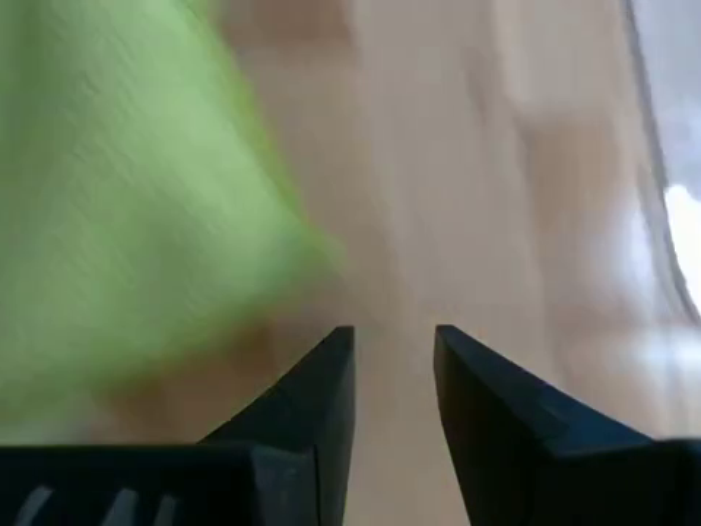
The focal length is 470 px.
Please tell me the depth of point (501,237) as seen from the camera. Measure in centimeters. Around 13.0 centimeters.
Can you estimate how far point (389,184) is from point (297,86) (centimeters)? Around 3.2 centimeters.
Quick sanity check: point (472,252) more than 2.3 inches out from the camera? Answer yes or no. Yes.
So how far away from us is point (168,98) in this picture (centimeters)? Around 9.9 centimeters.
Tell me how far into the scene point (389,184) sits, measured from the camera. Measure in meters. Around 0.118 meters.
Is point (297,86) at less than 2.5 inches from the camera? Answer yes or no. No.
